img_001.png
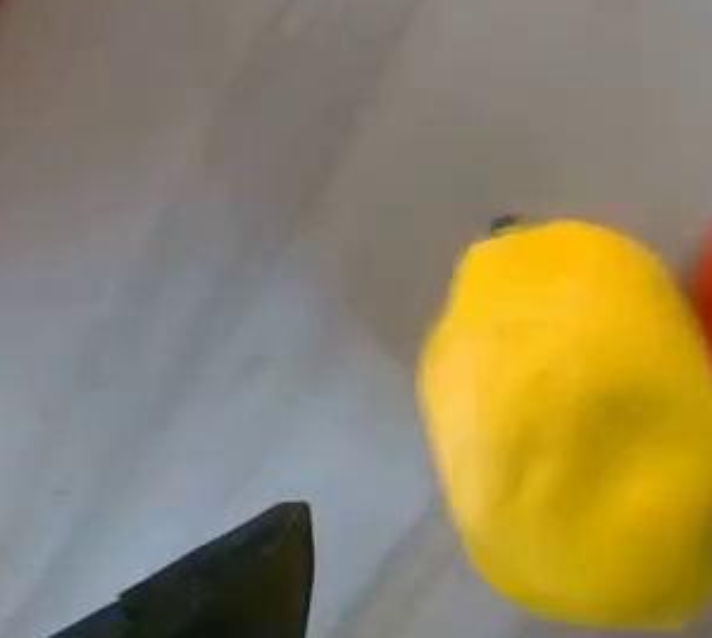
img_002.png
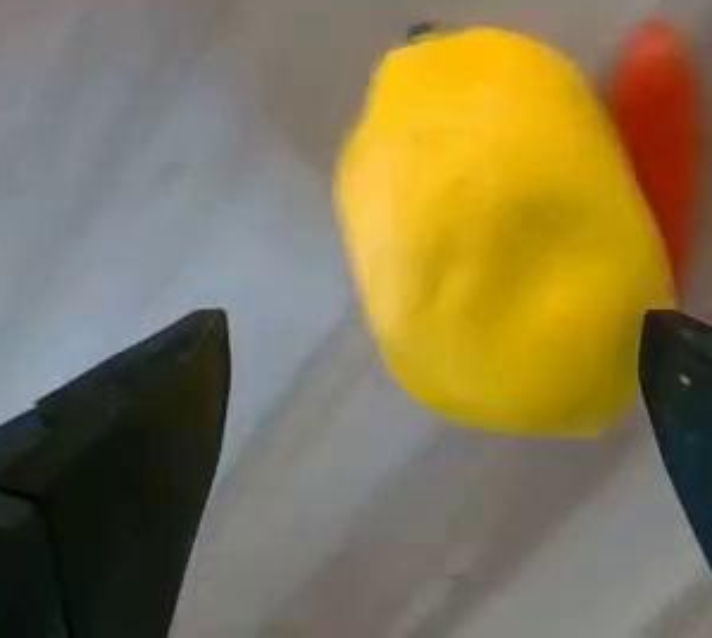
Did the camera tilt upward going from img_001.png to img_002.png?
no

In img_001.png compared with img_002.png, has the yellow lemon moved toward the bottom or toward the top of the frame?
toward the bottom

